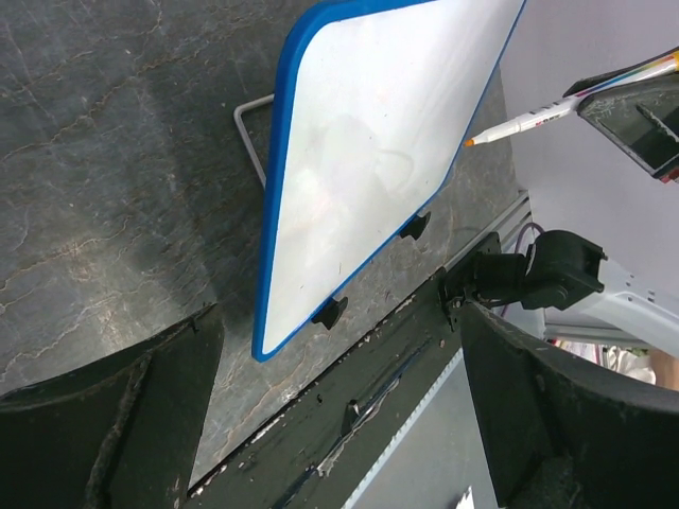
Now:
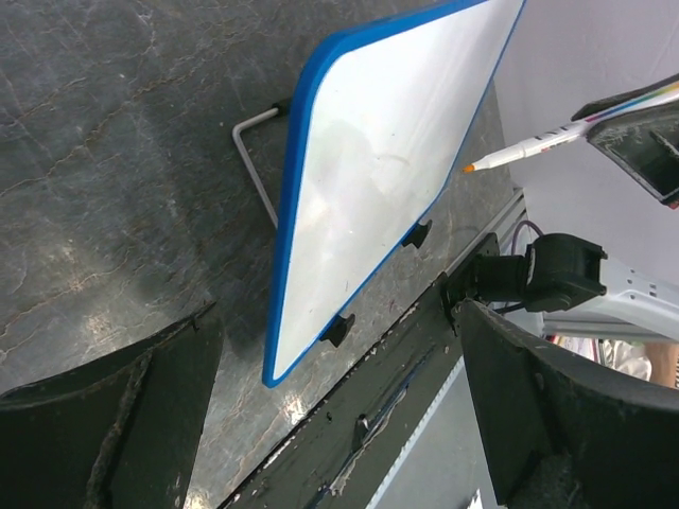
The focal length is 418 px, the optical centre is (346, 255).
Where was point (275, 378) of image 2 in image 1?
[264, 352]
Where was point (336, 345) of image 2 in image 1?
[329, 327]
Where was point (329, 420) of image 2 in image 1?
[319, 402]
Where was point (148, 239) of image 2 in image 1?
[146, 209]
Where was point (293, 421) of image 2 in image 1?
[283, 399]
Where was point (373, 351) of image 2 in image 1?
[367, 338]
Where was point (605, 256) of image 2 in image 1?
[605, 257]
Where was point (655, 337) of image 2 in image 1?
[655, 347]
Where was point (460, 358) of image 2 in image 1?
[458, 354]
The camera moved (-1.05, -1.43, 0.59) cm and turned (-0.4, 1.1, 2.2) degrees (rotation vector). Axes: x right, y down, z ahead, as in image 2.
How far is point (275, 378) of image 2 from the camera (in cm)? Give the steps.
Same point in image 1: (264, 352)
Lens distortion: small
Corrected for the turn = (264, 352) rotated by (0.4, -1.1, -2.2) degrees = (260, 353)
Disparity in y = 353 − 378 = -25 px
Pixels from centre = 353 − 255 = 98 px
Depth = (focal length × move down − pixels from centre × move ahead) ÷ disparity = (418 × (-1.43) − 98 × 0.59) ÷ (-25) = (-597.74 − 57.82) ÷ (-25) = -655.56 ÷ (-25) = 26.2 cm
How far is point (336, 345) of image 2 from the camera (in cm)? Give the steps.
Same point in image 1: (329, 327)
Lens distortion: small
Corrected for the turn = (329, 327) rotated by (0.4, -1.1, -2.2) degrees = (324, 325)
Disparity in y = 325 − 345 = -20 px
Pixels from centre = 325 − 255 = 70 px
Depth = (focal length × move down − pixels from centre × move ahead) ÷ disparity = (418 × (-1.43) − 70 × 0.59) ÷ (-20) = (-597.74 − 41.3) ÷ (-20) = -639.04 ÷ (-20) = 32.0 cm
